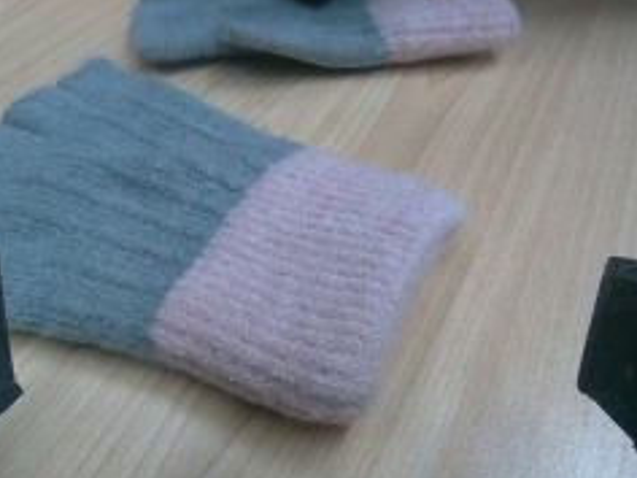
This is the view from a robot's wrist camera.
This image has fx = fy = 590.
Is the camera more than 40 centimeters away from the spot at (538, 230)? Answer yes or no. No
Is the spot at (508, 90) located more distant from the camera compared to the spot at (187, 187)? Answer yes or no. Yes
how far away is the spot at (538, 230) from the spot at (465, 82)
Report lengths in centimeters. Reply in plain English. The spot at (465, 82) and the spot at (538, 230) sit about 8.5 centimeters from each other.
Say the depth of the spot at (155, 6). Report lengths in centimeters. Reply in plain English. Looking through the camera, the spot at (155, 6) is about 26.0 centimeters away.
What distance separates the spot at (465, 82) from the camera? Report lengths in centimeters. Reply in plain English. Seen from the camera, the spot at (465, 82) lies at a depth of 24.2 centimeters.
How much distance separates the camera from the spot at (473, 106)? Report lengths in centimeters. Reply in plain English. The distance from the camera to the spot at (473, 106) is 23.0 centimeters.
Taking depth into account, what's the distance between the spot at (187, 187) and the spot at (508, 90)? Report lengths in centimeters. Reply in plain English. Measured point to point, the spot at (187, 187) and the spot at (508, 90) are 13.8 centimeters apart.
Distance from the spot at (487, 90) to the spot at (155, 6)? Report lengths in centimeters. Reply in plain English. Measured in 3D, the distance from the spot at (155, 6) to the spot at (487, 90) is 14.8 centimeters.
